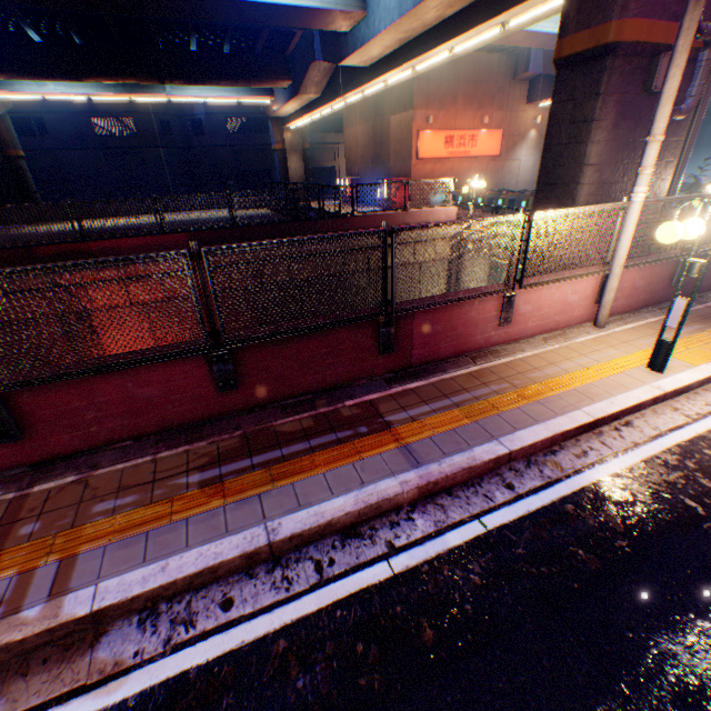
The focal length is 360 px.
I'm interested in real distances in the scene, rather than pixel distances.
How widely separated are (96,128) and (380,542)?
47934 mm

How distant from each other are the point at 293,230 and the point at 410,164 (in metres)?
13.2

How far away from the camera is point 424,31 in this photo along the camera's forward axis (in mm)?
12141

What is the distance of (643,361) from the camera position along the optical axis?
18.8 ft

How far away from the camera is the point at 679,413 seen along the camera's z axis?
15.9ft

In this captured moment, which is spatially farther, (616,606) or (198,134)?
(198,134)

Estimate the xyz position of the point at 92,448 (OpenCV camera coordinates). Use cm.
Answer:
(-321, 113, 434)

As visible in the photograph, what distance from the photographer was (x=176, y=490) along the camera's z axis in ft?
12.4

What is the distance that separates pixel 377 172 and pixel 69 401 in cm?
2853

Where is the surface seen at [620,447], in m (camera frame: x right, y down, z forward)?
(3.23, 1.12, 4.34)

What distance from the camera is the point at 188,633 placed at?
9.05 feet

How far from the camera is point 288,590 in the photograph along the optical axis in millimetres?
3012

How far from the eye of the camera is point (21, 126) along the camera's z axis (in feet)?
109

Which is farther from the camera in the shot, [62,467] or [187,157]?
[187,157]

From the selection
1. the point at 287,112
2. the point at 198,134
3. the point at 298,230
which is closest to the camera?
the point at 298,230

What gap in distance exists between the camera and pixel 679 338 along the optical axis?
6.40 meters

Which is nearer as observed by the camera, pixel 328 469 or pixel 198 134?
pixel 328 469

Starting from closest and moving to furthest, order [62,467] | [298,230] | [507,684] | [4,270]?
[507,684]
[4,270]
[62,467]
[298,230]

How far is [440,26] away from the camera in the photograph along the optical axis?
11.5m

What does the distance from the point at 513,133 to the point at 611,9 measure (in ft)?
72.9

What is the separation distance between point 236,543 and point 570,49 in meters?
10.3

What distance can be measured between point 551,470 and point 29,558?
206 inches

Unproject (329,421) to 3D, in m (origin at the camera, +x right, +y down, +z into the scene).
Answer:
(-0.34, 0.87, 4.70)
